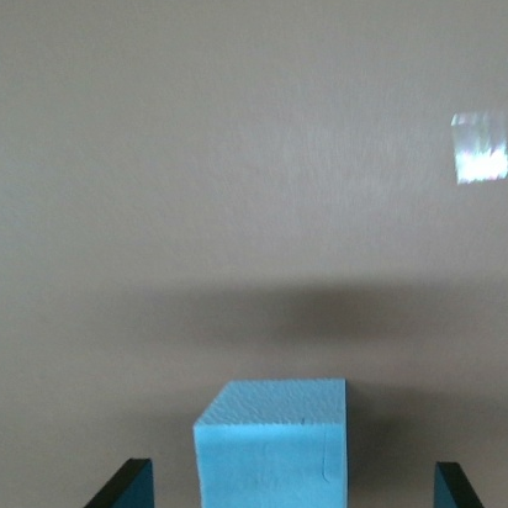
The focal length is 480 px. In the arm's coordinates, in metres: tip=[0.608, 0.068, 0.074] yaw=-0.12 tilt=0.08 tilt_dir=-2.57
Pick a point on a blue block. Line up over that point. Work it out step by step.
Blue block: at (274, 483)
Where the gripper would land: (303, 437)
Offset right in the image ≈ -0.013 m
Offset up in the image ≈ -0.019 m
Image right, in the arm's axes = (cos(yaw), sin(yaw)) = (cos(-0.12), sin(-0.12)) = (0.993, -0.120)
Image up, in the arm's axes = (-sin(yaw), cos(yaw)) = (0.120, 0.993)
Move = offset right × image right + offset up × image up = -0.013 × (0.993, -0.120) + (-0.019) × (0.120, 0.993) = (-0.015, -0.017) m
Goal = tip + move = (0.608, 0.068) + (-0.015, -0.017) = (0.593, 0.051) m
Distance to move = √((-0.015)² + (-0.017)²) = 0.023 m
Already lined up (within 0.02 m)? 0.023 ≥ 0.02, so no
